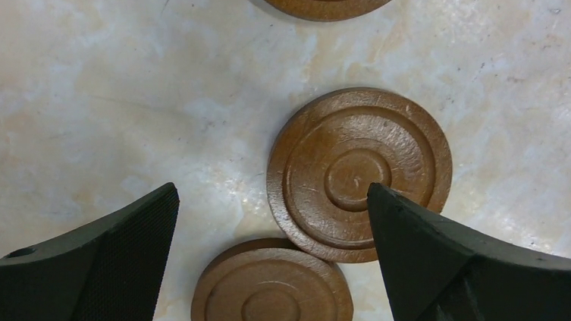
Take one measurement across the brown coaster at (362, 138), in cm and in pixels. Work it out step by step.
True span ≈ 10.9 cm
Opposite edges: (280, 227), (430, 115)
Span in pixels = √((430 - 280)² + (227 - 115)²) = 187 px
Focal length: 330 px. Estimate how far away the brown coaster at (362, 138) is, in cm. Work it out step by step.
Depth = focal length · true span / span in pixels = 330 · 10.9 / 187 = 19.2 cm
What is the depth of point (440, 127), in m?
0.184
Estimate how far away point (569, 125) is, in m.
0.195
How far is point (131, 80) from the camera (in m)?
0.184
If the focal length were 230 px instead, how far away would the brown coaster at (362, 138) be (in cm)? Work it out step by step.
Depth = focal length · true span / span in pixels = 230 · 10.9 / 187 = 13.4 cm
